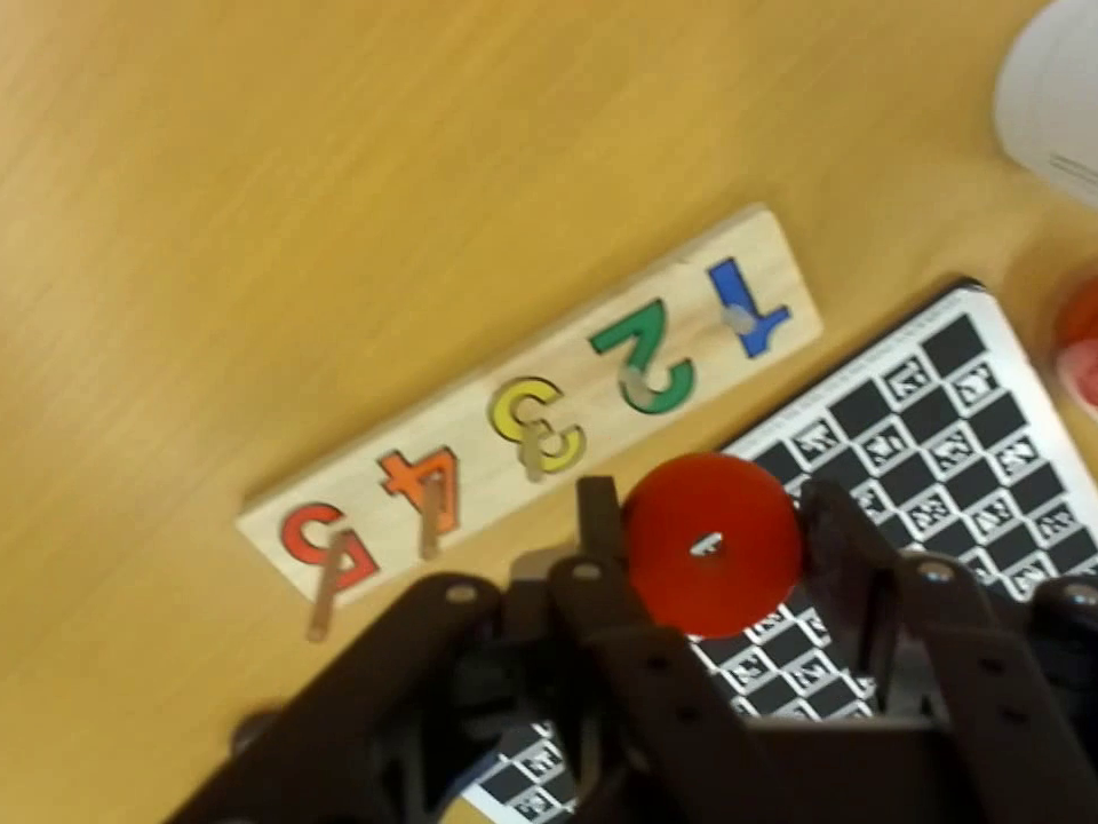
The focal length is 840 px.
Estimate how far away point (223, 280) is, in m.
0.27
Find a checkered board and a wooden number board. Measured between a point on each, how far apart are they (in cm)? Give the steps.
Checkered board: pixel (951, 441), depth ≈ 32.9 cm
Wooden number board: pixel (574, 382), depth ≈ 29.2 cm
Gap in the image plane ≈ 15.0 cm
Depth gap = 32.9 − 29.2 = 3.7 cm
Straight-line distance = √(gap in the image plane² + depth gap²) = √(15.0² + 3.7²) = 15.4 cm
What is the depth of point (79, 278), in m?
0.27
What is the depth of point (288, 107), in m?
0.25
